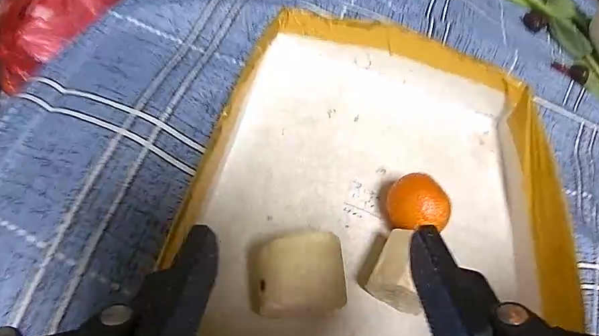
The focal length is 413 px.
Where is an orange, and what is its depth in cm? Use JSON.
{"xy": [418, 201], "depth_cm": 19.9}
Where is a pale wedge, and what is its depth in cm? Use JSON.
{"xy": [387, 270], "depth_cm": 17.7}
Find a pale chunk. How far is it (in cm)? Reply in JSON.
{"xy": [296, 274], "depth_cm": 15.5}
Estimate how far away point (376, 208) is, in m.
0.22
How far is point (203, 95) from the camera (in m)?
0.23
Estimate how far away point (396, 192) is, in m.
0.21
